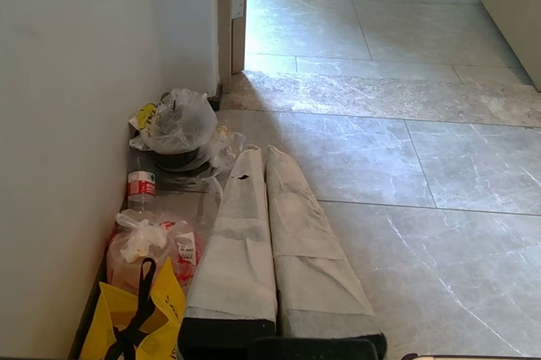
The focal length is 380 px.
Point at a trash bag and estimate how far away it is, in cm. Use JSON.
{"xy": [174, 123], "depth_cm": 91.2}
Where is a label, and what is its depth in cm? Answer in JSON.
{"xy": [141, 179], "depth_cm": 91.5}
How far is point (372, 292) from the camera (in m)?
0.812
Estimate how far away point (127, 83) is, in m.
0.889
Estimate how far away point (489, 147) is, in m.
1.138
